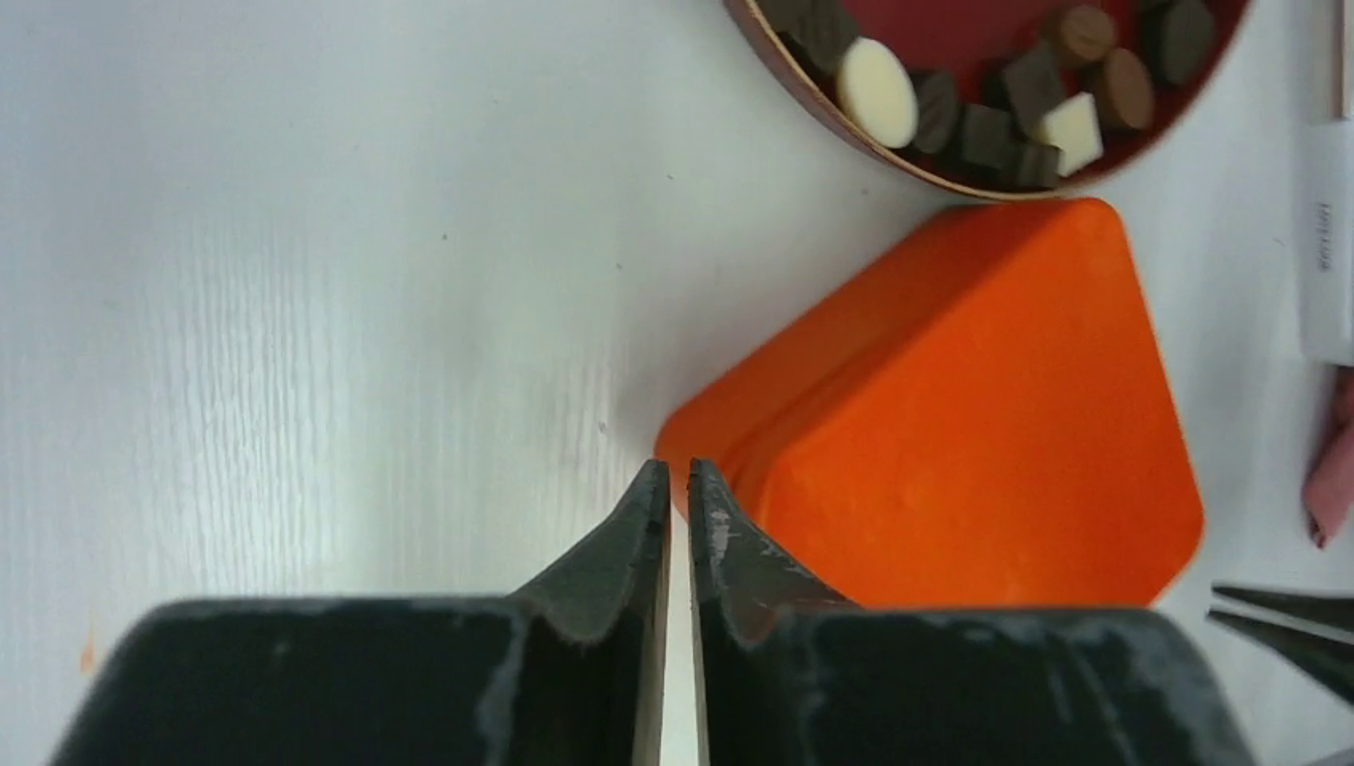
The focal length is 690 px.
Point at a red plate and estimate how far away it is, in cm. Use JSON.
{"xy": [952, 35], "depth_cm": 27.0}
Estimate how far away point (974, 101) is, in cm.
27.8
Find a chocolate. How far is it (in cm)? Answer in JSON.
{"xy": [1121, 80], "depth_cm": 29.4}
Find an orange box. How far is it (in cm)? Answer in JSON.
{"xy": [938, 438], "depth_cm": 22.4}
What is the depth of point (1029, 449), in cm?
24.4
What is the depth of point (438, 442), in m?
0.227
